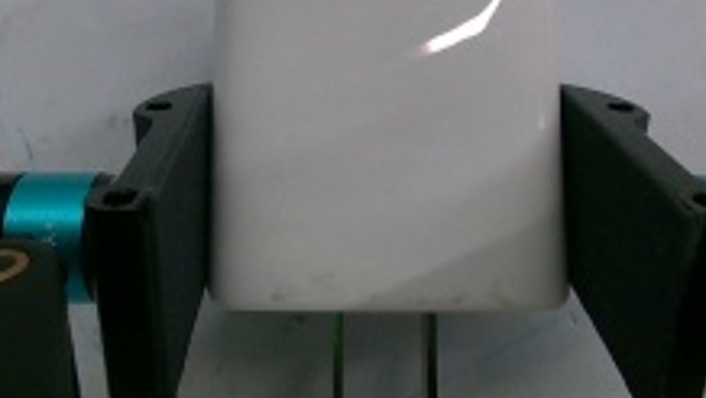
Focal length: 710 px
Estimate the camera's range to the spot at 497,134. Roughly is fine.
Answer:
The spot at 497,134 sits about 8 centimetres away.
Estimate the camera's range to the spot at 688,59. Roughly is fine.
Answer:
The spot at 688,59 sits about 12 centimetres away.
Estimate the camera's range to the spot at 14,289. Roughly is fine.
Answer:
The spot at 14,289 sits about 6 centimetres away.
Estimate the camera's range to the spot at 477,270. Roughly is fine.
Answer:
The spot at 477,270 sits about 8 centimetres away.
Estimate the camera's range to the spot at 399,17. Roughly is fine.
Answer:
The spot at 399,17 sits about 8 centimetres away.
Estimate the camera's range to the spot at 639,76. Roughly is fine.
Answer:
The spot at 639,76 sits about 12 centimetres away.
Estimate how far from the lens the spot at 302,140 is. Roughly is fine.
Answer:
Around 8 centimetres.
